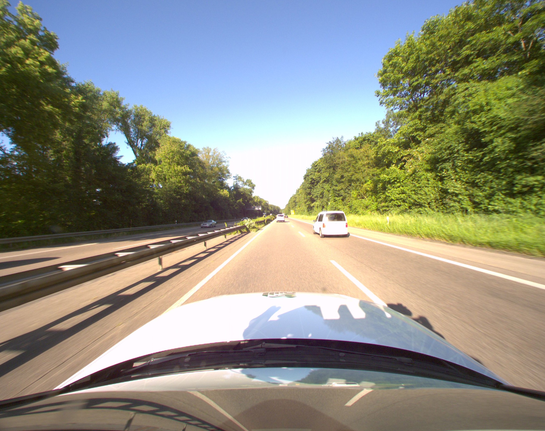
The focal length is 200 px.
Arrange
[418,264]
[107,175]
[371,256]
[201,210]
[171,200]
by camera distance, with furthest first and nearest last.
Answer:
1. [201,210]
2. [171,200]
3. [107,175]
4. [371,256]
5. [418,264]

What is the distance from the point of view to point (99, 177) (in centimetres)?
2016

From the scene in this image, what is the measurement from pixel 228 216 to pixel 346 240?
63.9 meters

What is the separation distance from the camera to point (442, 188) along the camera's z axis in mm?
16527

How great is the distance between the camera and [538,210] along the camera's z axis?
31.1ft

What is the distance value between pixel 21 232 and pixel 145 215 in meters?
14.8

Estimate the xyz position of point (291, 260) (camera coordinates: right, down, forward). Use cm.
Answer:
(53, 153, 690)

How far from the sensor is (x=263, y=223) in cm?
3291

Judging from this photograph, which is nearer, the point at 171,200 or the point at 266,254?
the point at 266,254

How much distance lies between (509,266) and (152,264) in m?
11.6

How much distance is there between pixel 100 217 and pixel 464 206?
31.5 m

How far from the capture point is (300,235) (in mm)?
15324

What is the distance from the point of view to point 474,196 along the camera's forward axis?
13.1 meters

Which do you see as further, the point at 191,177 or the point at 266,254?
the point at 191,177

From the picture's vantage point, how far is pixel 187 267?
20.9ft

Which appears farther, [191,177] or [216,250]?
[191,177]

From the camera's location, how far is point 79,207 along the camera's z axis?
740 inches

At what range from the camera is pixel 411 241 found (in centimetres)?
1093

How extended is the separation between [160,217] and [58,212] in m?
14.6

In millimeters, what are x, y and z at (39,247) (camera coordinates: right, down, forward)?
(-15539, 2174, 13383)

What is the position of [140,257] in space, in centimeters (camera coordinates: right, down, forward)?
(-352, 109, 530)

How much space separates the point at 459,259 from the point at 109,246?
60.4 feet

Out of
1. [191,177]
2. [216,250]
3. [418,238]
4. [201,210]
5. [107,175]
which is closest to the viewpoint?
[216,250]
